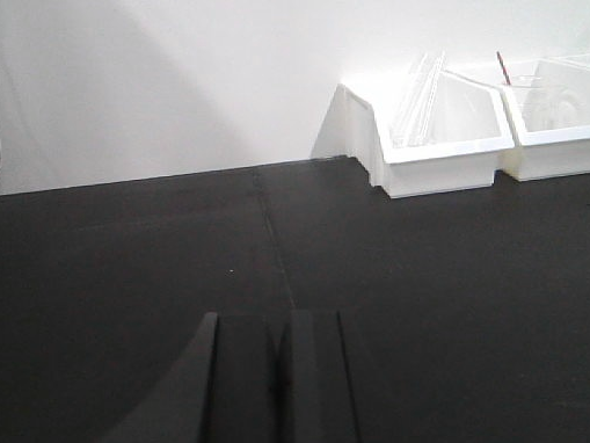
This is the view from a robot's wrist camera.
Query: I need to know which is nearer the camera, the spot at <492, 338> or the spot at <100, 72>.
Result: The spot at <492, 338>
Query: Depth of the spot at <276, 103> from the viewer?
Result: About 84.0 cm
Query: When you look at this picture and think about how far things are from the camera, which would you say is nearer, the spot at <60, 242> or the spot at <373, 396>?
Result: The spot at <373, 396>
